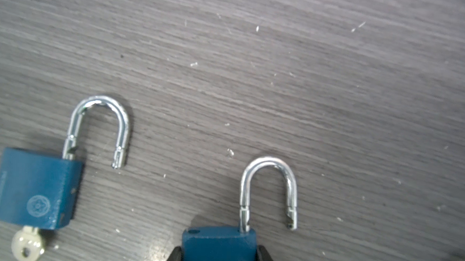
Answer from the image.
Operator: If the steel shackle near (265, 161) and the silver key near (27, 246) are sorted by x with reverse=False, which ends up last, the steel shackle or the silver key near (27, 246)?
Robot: The steel shackle
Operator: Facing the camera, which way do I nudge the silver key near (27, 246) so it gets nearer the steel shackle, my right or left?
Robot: Left
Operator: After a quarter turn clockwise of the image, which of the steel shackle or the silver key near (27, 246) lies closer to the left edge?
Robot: The silver key
